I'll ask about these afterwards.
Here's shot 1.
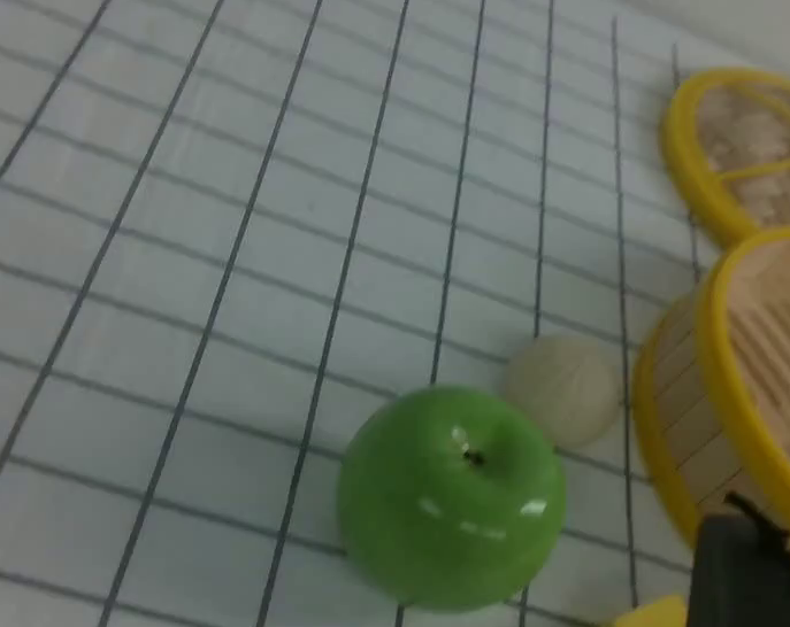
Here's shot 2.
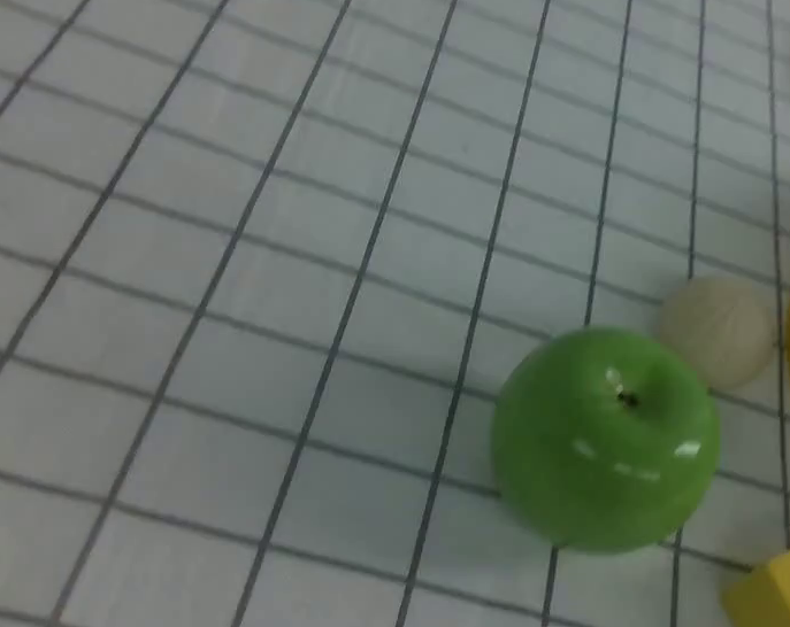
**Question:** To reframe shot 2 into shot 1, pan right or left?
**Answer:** Right.

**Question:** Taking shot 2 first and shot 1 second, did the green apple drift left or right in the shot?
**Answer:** Left.

